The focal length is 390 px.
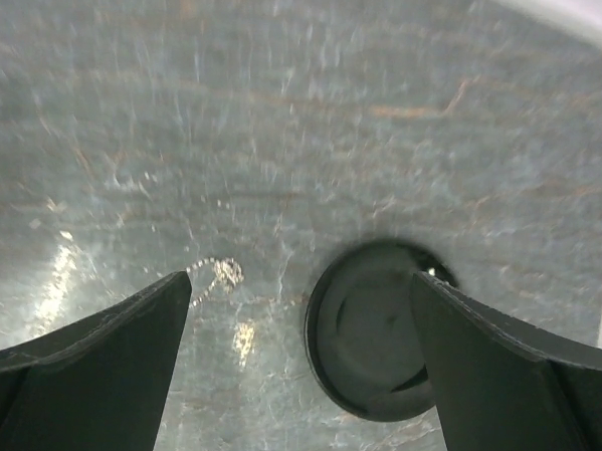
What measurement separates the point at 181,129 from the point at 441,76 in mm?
250

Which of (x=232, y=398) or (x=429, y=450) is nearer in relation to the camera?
(x=232, y=398)

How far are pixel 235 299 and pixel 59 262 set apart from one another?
0.443 ft

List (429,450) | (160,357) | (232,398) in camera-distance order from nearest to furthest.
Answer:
(160,357) < (232,398) < (429,450)

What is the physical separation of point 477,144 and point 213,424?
34.6 cm

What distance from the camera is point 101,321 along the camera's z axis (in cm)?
9.7

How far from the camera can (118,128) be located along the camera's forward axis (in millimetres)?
312

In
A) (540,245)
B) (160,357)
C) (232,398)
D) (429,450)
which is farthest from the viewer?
(540,245)

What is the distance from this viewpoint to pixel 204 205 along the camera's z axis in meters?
0.321

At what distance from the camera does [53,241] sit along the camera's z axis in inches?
11.62

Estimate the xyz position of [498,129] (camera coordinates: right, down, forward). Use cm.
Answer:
(19.8, -9.6, 38.8)

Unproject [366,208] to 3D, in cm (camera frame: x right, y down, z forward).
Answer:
(5.8, -1.5, 35.0)

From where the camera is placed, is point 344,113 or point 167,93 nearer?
point 167,93

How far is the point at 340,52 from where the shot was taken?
359 millimetres

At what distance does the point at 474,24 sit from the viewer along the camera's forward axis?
393 mm

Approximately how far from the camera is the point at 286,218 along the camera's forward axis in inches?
13.16

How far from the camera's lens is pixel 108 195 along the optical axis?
306mm

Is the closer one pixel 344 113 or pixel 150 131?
pixel 150 131

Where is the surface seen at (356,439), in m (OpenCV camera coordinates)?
(0.047, 0.181, 0.330)

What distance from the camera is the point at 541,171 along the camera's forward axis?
0.394 m

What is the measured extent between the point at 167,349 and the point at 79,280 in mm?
211

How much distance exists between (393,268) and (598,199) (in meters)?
0.253

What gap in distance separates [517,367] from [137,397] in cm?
9.2
